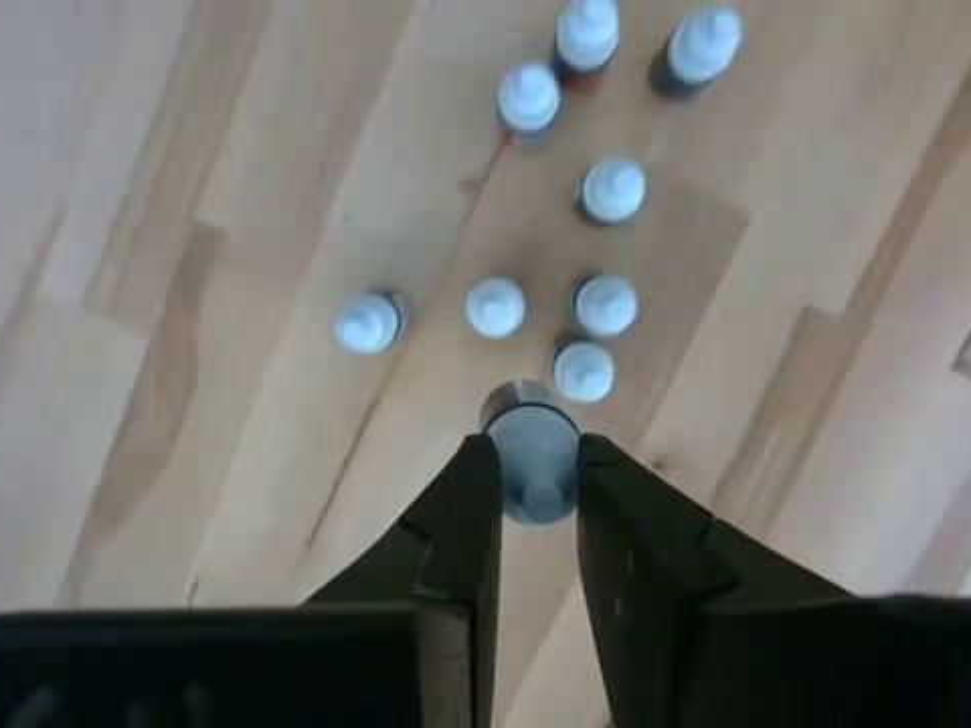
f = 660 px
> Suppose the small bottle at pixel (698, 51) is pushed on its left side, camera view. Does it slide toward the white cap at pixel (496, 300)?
No.
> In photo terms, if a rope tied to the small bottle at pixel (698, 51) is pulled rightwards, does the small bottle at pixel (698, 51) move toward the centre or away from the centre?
Away from the centre.
